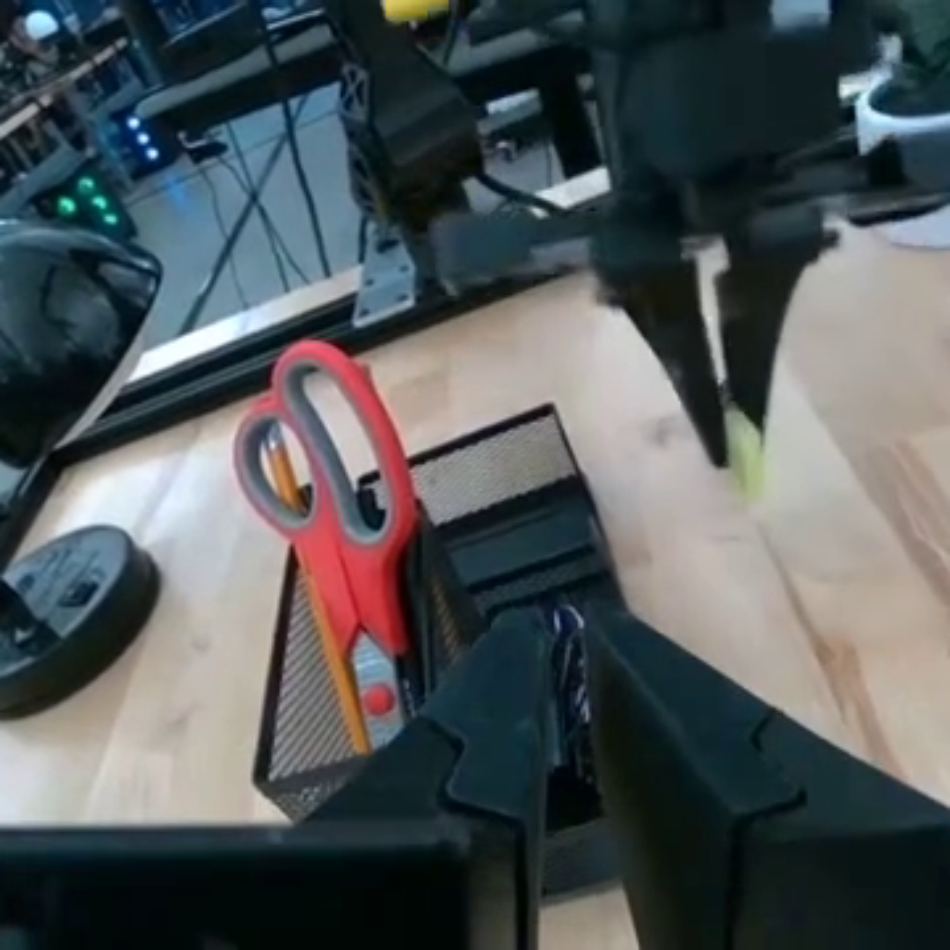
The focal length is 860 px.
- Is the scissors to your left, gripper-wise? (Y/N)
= Y
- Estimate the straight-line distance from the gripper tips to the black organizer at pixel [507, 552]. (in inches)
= 10.8
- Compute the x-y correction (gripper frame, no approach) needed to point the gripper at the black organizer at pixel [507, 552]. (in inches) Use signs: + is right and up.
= (0.1, -4.1)
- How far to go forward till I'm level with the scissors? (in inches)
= 6.0
